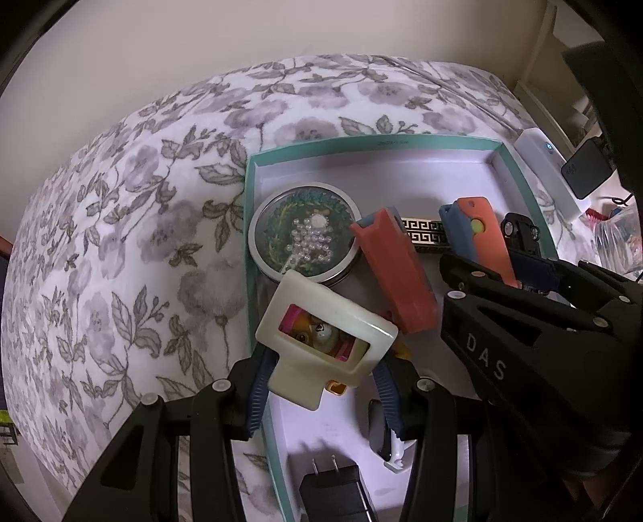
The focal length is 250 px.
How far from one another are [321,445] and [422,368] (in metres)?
0.08

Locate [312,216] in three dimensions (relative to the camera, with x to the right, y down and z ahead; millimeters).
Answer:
(-5, -36, 147)

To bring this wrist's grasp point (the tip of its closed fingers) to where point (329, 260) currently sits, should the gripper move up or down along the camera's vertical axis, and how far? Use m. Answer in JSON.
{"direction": "up", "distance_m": 0.044}

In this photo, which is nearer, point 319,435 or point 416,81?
point 319,435

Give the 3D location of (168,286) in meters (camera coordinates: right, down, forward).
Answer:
(-0.126, 0.009, 0.177)

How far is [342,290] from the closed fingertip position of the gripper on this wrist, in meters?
0.04

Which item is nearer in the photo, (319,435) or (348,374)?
(348,374)

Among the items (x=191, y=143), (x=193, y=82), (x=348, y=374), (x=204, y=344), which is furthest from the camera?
(x=193, y=82)

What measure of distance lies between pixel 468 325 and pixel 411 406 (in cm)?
3.3

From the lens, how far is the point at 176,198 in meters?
0.20

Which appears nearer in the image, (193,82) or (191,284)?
(191,284)

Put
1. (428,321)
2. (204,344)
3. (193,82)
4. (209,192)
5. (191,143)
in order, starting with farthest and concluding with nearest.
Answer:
(193,82) > (191,143) > (209,192) > (204,344) > (428,321)

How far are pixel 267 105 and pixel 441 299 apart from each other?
0.868 feet

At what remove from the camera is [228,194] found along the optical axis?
0.20 m

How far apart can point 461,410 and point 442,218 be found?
11.8 centimetres

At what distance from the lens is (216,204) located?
19.4 cm

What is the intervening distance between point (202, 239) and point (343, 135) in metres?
0.16

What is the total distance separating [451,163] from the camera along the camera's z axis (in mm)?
186

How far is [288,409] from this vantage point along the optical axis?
0.14m

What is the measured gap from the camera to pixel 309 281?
9.7 centimetres

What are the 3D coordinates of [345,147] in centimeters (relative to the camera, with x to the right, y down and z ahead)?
(1.9, -10.1, 17.4)

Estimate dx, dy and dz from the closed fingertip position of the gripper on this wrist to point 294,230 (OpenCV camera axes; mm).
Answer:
(-15, -62, 14)

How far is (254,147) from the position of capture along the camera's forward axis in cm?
20.7

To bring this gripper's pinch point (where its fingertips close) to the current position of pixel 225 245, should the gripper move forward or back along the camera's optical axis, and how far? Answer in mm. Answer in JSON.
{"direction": "forward", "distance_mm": 52}

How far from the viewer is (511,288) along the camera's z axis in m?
0.08

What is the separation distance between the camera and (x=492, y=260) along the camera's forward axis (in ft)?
0.41

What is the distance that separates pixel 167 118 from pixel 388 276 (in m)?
0.36
